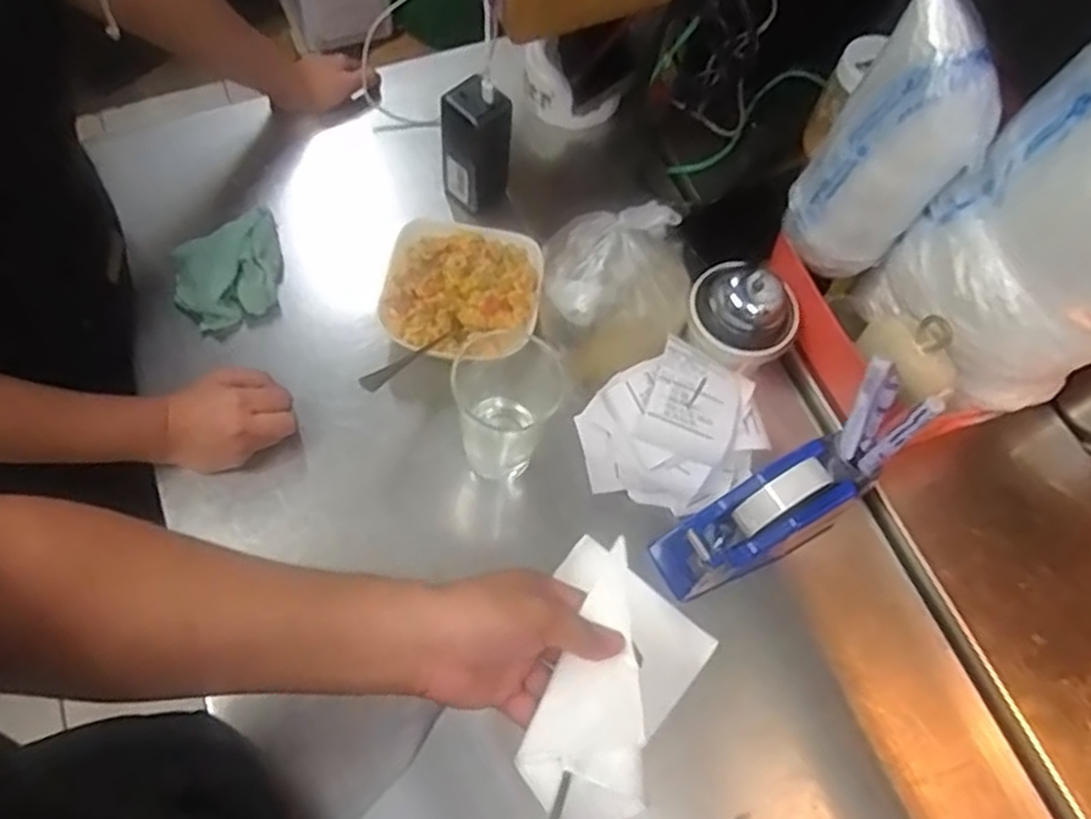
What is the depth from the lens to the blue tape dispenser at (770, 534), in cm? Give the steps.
Edges: (670, 592), (855, 480)
True span parallel to the image plane ≈ 18.2 cm
Apparent span = √((855 - 670)² + (592 - 480)²) = 216 px
Focal length ≈ 820 px
Distance = focal length · true span / apparent span = 820 · 18.2 / 216 = 69.1 cm
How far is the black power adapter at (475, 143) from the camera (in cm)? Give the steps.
Edges: (475, 74), (475, 213)
True span parallel to the image plane ≈ 14.1 cm
Apparent span = 213 - 74 = 139 px
Distance = focal length · true span / apparent span = 820 · 14.1 / 139 = 83.2 cm
